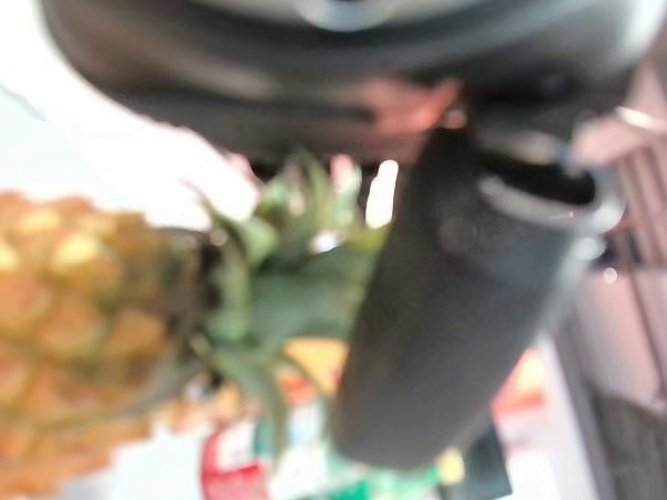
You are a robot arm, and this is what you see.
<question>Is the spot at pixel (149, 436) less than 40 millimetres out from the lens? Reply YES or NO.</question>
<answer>NO</answer>
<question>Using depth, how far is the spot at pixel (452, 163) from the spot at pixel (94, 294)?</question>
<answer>83 millimetres</answer>
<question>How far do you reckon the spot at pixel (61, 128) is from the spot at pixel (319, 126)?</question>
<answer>242 millimetres</answer>
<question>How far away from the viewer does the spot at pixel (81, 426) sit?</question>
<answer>83 millimetres</answer>
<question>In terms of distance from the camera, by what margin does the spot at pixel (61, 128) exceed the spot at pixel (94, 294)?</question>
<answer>142 millimetres</answer>
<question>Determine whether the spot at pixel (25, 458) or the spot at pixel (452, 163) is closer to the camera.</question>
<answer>the spot at pixel (452, 163)</answer>
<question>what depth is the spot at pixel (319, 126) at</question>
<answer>62 millimetres</answer>
